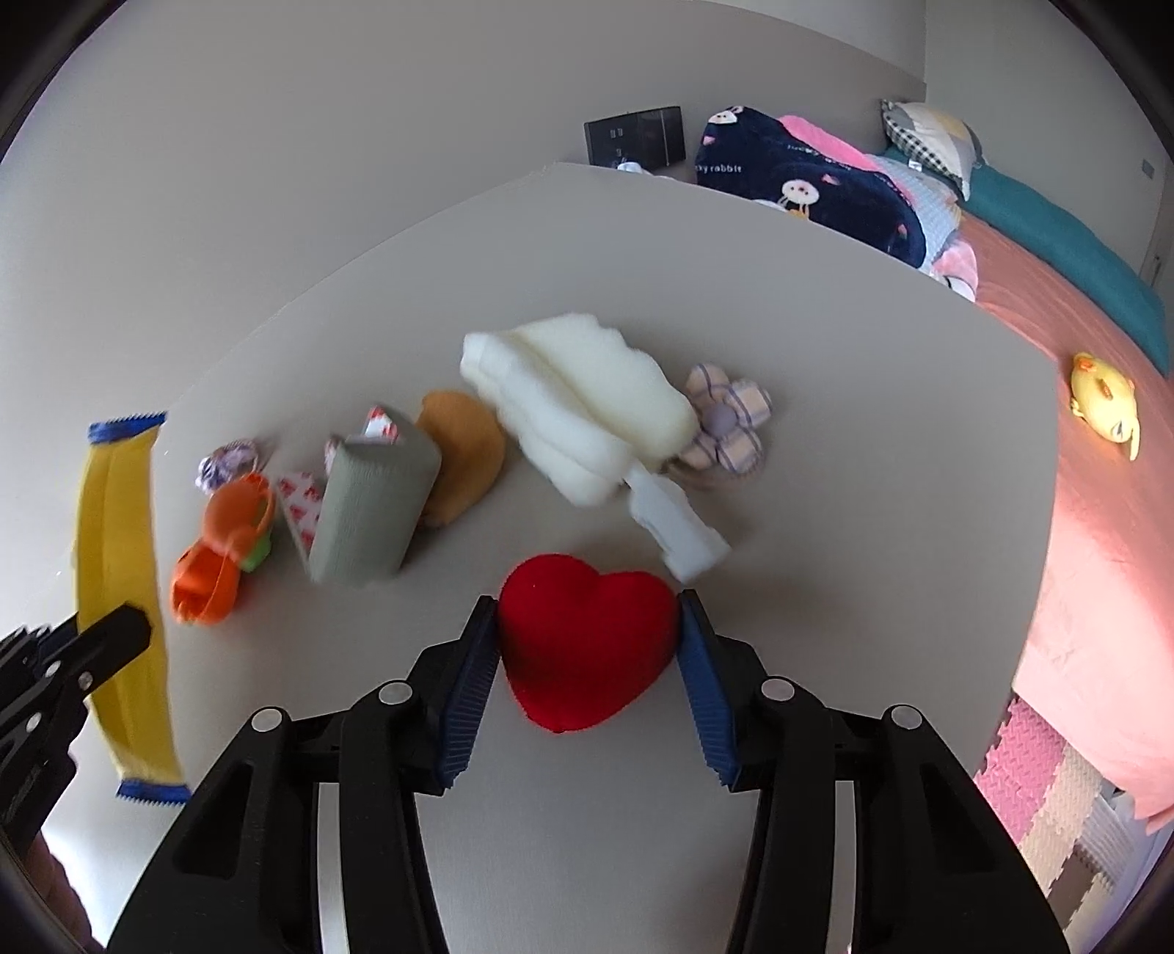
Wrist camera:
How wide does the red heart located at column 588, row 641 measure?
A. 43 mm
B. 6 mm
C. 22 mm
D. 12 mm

A

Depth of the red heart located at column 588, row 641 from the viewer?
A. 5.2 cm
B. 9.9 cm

B

